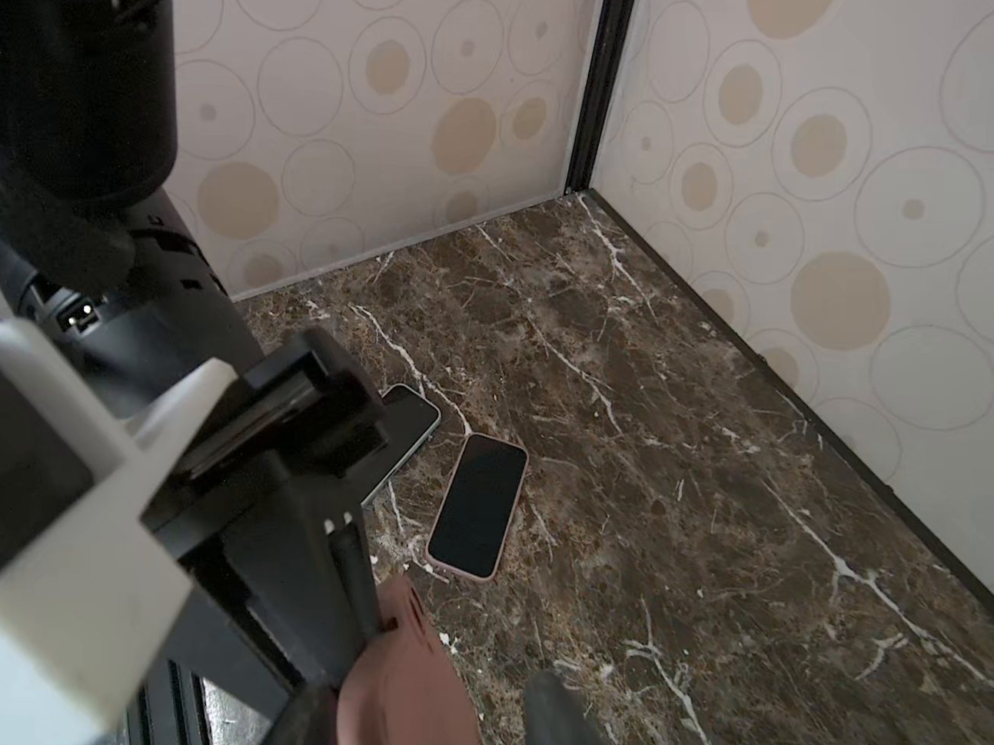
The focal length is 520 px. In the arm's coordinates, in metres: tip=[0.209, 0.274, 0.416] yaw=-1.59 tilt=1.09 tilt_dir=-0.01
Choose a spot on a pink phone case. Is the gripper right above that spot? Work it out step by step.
Pink phone case: at (405, 710)
Going straight down, the gripper lands at: (424, 728)
Error right in the picture ≈ -0.005 m
Error up in the picture ≈ 0.004 m
Picture right, in the arm's axes = (cos(yaw), sin(yaw)) = (cos(-1.59), sin(-1.59)) = (-0.019, -1.000)
Picture up, in the arm's axes = (-sin(yaw), cos(yaw)) = (1.000, -0.019)
Move = error right × picture right + error up × picture up = -0.005 × (-0.019, -1.000) + 0.004 × (1.000, -0.019) = (0.004, 0.005) m
Goal = tip + move = (0.209, 0.274) + (0.004, 0.005) = (0.213, 0.279) m
Distance to move = √(0.004² + 0.005²) = 0.006 m
Lined up (within 0.02 m)? 0.006 < 0.02, so yes
